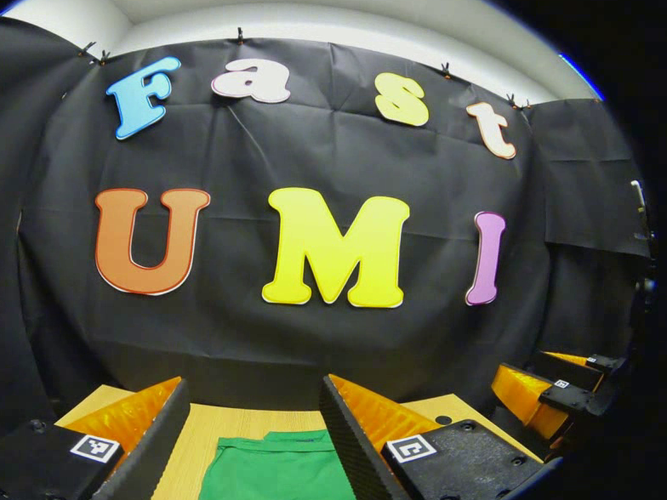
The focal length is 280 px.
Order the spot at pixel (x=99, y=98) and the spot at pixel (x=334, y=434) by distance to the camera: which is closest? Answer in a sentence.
The spot at pixel (x=334, y=434) is closer.
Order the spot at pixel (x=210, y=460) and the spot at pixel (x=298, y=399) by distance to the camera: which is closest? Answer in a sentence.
The spot at pixel (x=210, y=460) is closer.
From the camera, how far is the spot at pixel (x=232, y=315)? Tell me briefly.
Around 53.8 cm.
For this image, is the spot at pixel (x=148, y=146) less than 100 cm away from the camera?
yes
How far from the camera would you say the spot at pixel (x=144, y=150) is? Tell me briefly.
Roughly 50.6 cm.
